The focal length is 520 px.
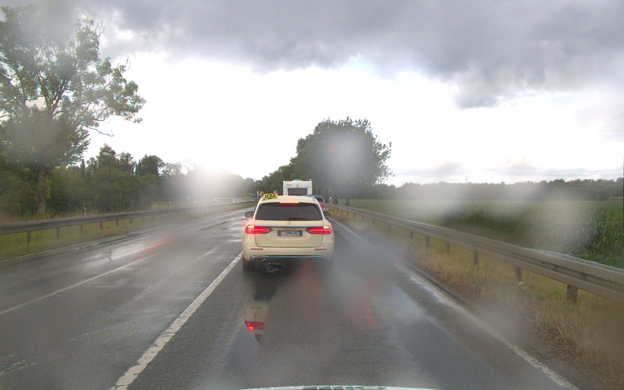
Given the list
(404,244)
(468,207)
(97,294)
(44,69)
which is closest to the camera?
(97,294)

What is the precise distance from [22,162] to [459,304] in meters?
44.5

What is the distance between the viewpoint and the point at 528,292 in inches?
287

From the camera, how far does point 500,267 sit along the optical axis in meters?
10.2

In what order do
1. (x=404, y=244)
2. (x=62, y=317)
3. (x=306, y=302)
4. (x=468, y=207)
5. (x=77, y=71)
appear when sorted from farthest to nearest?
(x=468, y=207)
(x=77, y=71)
(x=404, y=244)
(x=306, y=302)
(x=62, y=317)

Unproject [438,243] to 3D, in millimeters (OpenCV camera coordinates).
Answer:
(3566, 1443, 15358)

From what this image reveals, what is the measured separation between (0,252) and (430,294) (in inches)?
476

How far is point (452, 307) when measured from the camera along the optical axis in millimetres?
7096

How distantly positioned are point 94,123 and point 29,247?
12592 mm

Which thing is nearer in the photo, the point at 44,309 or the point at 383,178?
the point at 44,309

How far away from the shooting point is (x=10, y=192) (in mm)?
50409

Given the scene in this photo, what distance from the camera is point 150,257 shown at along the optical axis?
13.0 metres

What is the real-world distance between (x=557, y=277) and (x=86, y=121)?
24959 millimetres

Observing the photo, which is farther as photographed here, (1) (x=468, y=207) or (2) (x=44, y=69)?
(1) (x=468, y=207)

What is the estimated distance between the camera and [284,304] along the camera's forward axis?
30.9 feet

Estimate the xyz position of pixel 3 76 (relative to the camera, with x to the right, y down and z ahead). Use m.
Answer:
(-14.80, -5.16, 24.75)

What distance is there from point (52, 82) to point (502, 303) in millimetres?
27102

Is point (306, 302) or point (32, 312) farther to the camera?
point (306, 302)

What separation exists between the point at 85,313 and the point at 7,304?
166 cm

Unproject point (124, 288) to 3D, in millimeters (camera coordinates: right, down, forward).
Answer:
(-3202, 1527, 8735)

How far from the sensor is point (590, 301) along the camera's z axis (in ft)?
22.6

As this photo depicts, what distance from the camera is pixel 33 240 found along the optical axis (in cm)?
1814

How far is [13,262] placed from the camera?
13.6 meters
